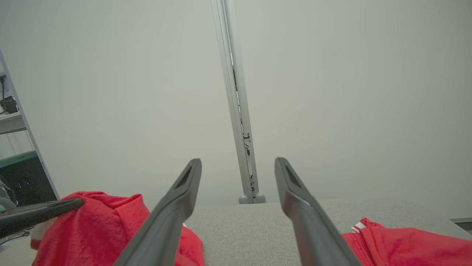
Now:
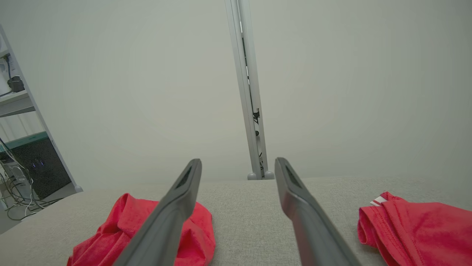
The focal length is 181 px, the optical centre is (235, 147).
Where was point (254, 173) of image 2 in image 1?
[245, 195]
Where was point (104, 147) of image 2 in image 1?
[95, 170]
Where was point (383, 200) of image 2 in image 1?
[363, 226]
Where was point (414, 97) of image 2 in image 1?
[391, 123]
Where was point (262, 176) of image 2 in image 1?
[253, 198]
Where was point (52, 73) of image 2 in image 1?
[48, 96]
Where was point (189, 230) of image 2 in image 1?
[180, 261]
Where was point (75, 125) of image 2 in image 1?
[67, 147]
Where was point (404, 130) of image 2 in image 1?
[385, 153]
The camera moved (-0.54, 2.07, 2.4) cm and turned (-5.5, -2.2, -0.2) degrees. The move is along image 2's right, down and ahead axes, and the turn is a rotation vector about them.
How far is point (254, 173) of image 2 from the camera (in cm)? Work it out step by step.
In image 1: (245, 195)
Lens distortion: small
Without the rotation = (245, 195) rotated by (5.5, 2.2, 0.2) degrees = (252, 177)
Disparity in y = 177 − 173 = 4 px, too small to triangulate
Depth ≈ 75.2 cm
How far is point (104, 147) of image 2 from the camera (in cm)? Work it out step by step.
In image 1: (95, 170)
Lens distortion: small
Without the rotation = (95, 170) rotated by (5.5, 2.2, 0.2) degrees = (107, 152)
Disparity in y = 152 − 147 = 5 px, too small to triangulate
Depth ≈ 82.8 cm
